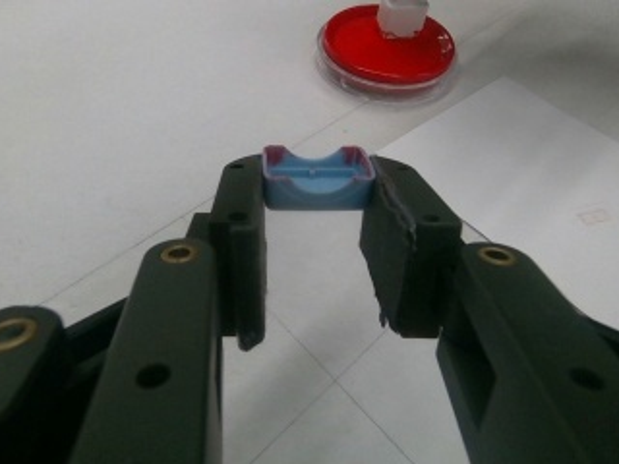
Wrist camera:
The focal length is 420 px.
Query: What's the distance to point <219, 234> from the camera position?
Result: The depth is 8.1 centimeters.
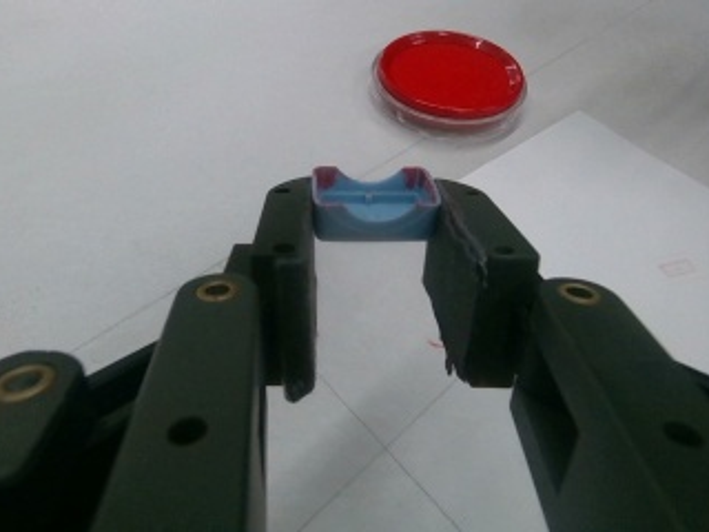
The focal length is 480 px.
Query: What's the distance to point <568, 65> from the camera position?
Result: The depth is 28.3 centimeters.
